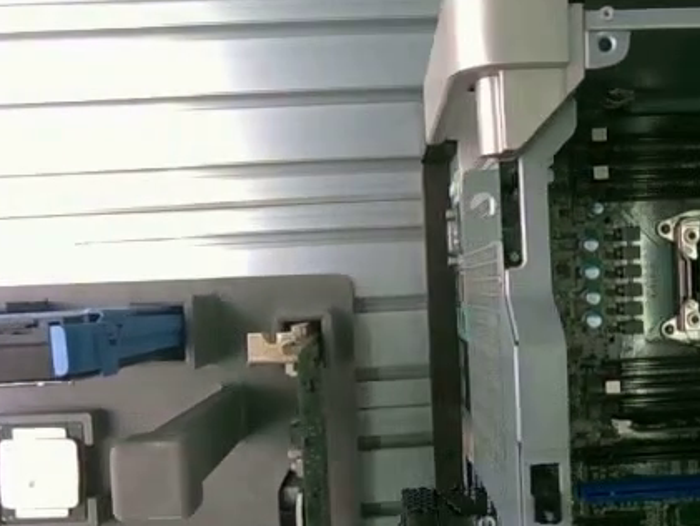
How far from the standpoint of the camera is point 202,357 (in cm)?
34.5

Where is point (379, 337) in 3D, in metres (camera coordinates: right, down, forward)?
(0.018, 0.043, 0.377)

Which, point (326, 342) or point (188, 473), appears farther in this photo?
point (326, 342)

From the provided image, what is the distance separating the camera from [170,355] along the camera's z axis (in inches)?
12.90

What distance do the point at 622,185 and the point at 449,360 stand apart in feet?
0.44

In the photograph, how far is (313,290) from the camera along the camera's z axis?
0.38 metres

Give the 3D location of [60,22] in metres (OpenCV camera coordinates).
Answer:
(-0.163, -0.136, 0.394)

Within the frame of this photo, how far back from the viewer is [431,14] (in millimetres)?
380

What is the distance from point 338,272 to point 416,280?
0.04 metres

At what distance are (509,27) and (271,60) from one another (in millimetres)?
204

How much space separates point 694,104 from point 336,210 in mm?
204

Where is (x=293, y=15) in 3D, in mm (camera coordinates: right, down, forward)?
(-31, -140, 386)

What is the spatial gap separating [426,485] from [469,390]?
0.08 m

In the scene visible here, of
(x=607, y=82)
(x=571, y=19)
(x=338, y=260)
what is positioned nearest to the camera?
(x=571, y=19)

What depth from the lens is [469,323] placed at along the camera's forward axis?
12.43 inches

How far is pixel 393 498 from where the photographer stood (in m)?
0.37

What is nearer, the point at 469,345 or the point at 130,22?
the point at 469,345

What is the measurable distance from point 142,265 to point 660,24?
0.29 metres

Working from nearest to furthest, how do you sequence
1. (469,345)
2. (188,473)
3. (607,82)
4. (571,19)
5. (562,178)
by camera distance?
(571,19) → (188,473) → (607,82) → (469,345) → (562,178)

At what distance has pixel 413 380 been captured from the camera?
14.77 inches

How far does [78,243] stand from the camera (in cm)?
38.9

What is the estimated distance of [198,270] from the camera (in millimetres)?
384

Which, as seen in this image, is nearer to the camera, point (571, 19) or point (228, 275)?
point (571, 19)
